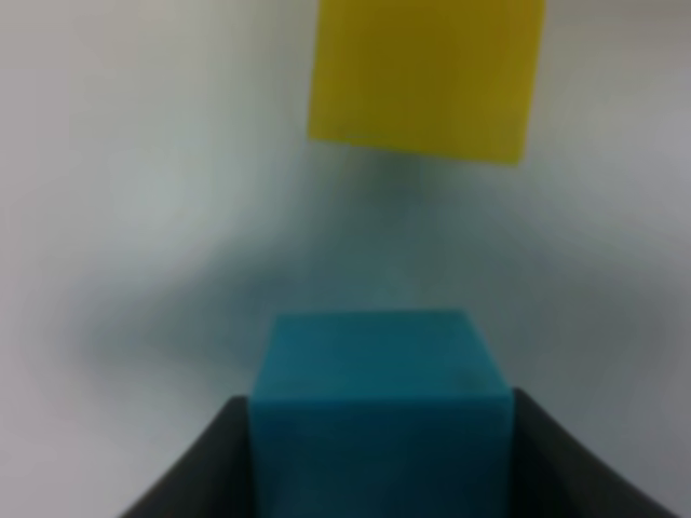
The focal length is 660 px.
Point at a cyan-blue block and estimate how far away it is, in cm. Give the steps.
Position in the image: (382, 410)
Edge pixels: (249, 414), (512, 414)
Apparent span = 512 - 249 = 263 px
True span ≈ 4.3 cm
Depth = focal length * true span / apparent span = 660 * 4.3 / 263 = 10.8 cm
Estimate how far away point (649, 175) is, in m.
0.164
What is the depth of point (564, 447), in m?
0.094
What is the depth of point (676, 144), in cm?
16.3
